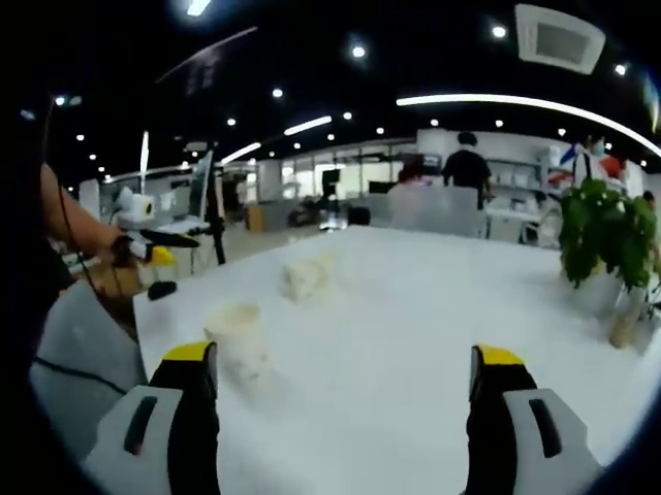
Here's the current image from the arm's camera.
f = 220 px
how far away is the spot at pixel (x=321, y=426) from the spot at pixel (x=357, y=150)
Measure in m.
About 5.84 m
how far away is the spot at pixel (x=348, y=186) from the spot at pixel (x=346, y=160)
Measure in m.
About 0.71 m
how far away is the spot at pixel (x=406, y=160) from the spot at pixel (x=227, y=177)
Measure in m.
About 4.68 m
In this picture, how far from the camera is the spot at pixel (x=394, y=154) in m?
About 4.97 m
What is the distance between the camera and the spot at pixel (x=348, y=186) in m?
About 5.66 m
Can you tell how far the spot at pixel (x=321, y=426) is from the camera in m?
About 0.17 m
